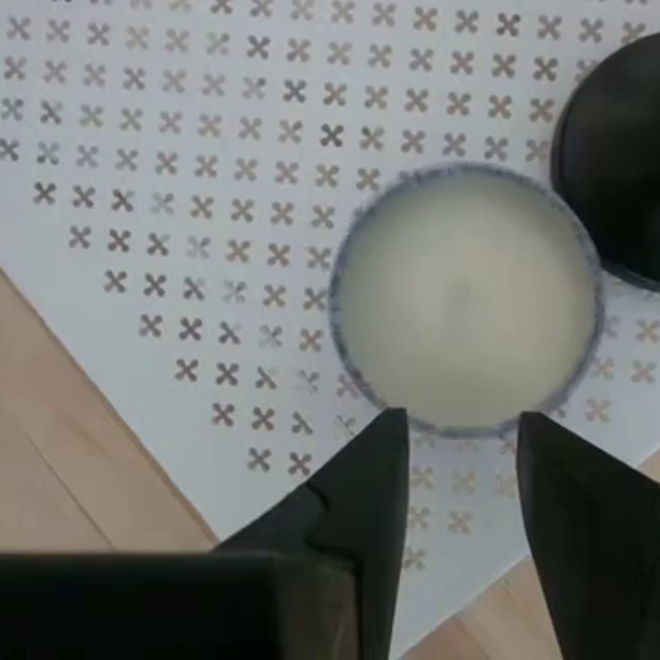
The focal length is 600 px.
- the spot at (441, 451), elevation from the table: 0.0 centimeters
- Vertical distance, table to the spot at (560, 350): 3.0 centimeters
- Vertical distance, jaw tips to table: 5.3 centimeters
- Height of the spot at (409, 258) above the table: 3.0 centimeters
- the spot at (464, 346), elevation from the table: 3.1 centimeters
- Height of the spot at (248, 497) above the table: 0.0 centimeters
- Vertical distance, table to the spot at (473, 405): 3.2 centimeters
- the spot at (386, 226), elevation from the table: 2.9 centimeters
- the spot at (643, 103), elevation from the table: 1.7 centimeters
